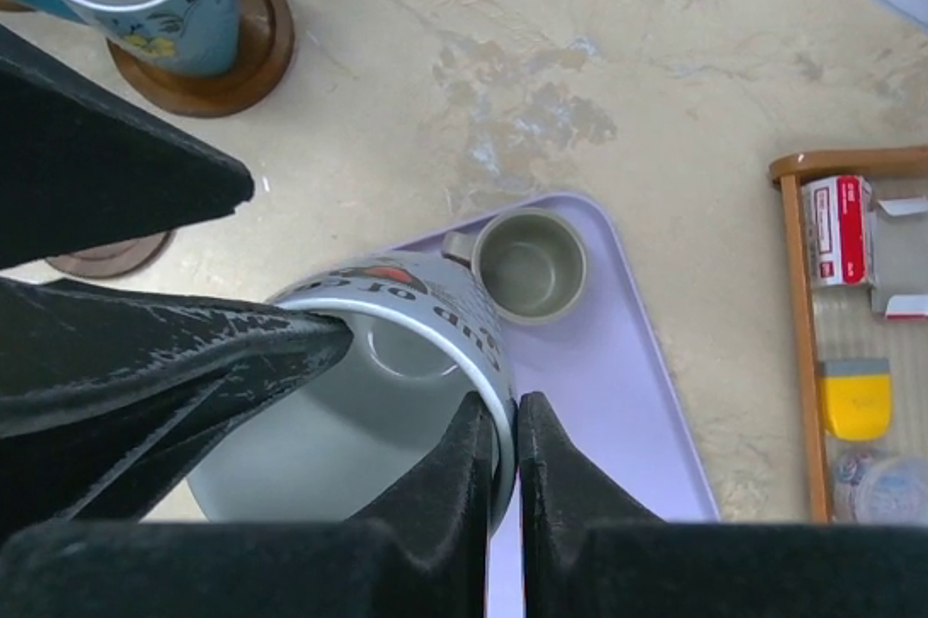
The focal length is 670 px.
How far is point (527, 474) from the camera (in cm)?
9.8
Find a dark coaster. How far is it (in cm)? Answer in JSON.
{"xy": [113, 261], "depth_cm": 39.7}
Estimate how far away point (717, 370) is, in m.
0.44
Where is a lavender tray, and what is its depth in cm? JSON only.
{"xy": [596, 363], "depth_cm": 43.1}
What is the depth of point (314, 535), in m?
0.04
